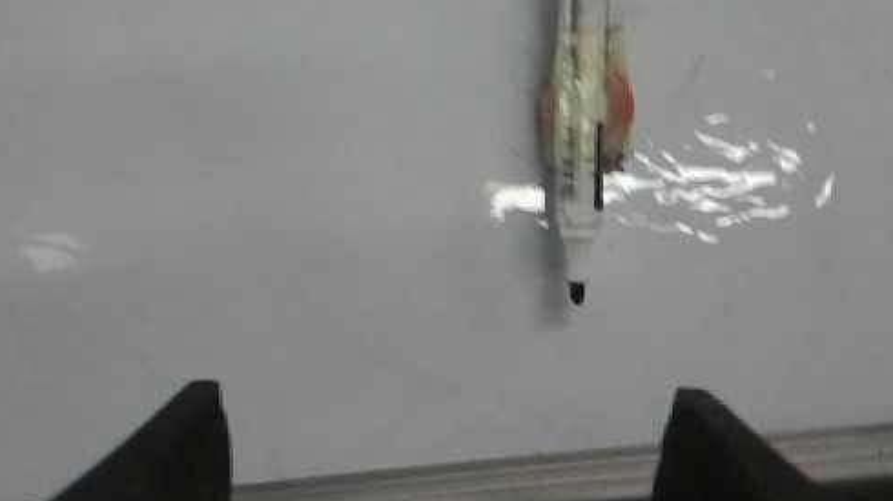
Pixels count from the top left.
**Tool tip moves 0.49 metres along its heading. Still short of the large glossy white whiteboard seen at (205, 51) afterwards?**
No.

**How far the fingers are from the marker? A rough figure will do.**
0.17 metres.

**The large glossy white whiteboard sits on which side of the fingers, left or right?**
Left.

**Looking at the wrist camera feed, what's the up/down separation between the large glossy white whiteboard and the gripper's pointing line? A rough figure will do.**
Up by 0.01 metres.

